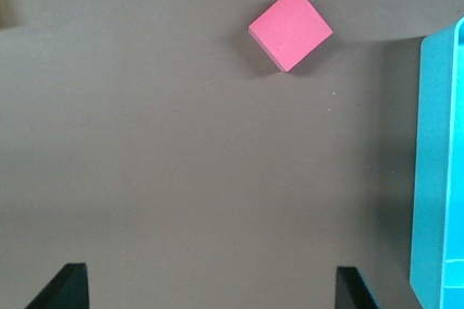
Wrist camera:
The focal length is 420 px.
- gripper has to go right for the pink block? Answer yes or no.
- Yes.
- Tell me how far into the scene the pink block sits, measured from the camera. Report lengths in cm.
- Somewhere near 41.5 cm.
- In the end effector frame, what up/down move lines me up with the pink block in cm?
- Around 12.2 cm up, I think.
